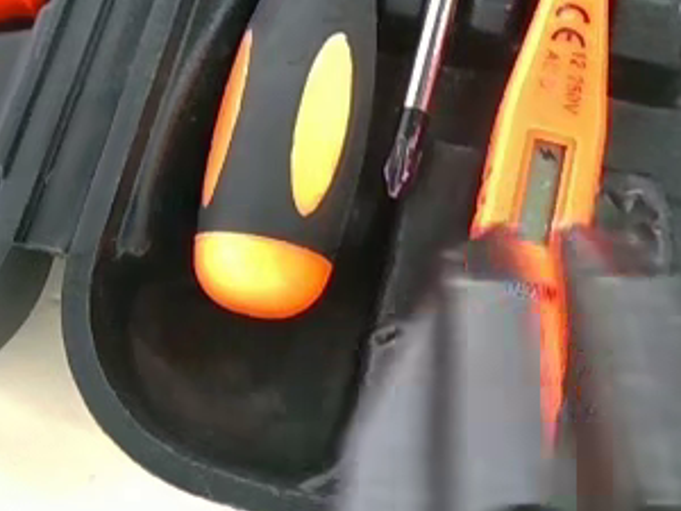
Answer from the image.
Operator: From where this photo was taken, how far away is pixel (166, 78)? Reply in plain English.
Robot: Looking through the camera, pixel (166, 78) is about 14.7 cm away.
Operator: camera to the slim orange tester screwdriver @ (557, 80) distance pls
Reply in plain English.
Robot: The camera is separated from the slim orange tester screwdriver @ (557, 80) by 13.8 cm.
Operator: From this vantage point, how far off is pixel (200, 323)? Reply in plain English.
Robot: The z-distance from the camera to pixel (200, 323) is 14.7 cm.
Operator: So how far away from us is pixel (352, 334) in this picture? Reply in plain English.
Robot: From the viewpoint of this photo, pixel (352, 334) is 14.4 cm away.
